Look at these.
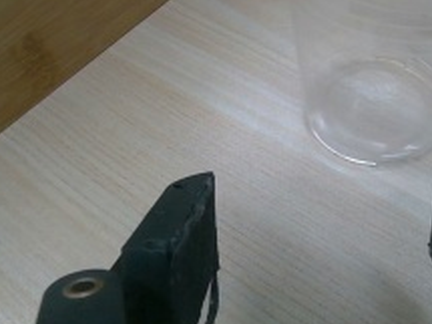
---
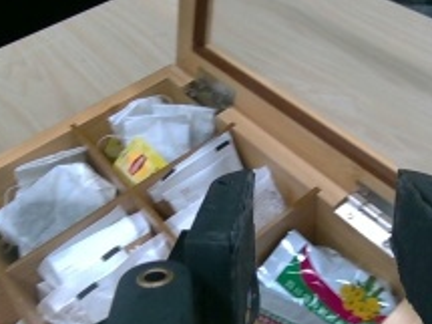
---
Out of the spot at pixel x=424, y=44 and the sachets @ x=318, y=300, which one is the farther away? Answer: spot at pixel x=424, y=44
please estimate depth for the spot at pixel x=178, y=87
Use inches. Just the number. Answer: 11.6
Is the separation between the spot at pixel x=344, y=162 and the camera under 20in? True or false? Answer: True
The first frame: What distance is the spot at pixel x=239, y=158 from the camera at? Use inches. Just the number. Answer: 5.7
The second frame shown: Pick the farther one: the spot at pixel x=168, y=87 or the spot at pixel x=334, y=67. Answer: spot at pixel x=334, y=67
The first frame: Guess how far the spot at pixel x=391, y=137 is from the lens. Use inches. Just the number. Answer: 4.8
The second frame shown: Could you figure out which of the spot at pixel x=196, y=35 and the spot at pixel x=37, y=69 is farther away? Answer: spot at pixel x=37, y=69
